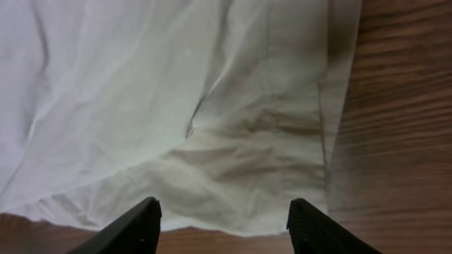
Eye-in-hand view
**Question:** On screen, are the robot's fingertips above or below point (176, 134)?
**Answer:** In the shot, the robot's fingertips are below point (176, 134).

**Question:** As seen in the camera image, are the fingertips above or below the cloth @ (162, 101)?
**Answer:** In the camera image, the fingertips are below the cloth @ (162, 101).

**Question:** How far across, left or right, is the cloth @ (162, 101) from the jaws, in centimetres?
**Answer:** The horizontal offset in the image from the tool tip to the cloth @ (162, 101) is 4 cm left.

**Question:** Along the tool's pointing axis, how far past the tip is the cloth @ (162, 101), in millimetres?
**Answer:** Along where the gripper points, the separation between its tips and the cloth @ (162, 101) is 73 mm.

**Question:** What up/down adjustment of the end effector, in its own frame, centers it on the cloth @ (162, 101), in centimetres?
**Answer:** The up/down move of the end effector in its own frame that lines it up with the cloth @ (162, 101) is 2 cm up.

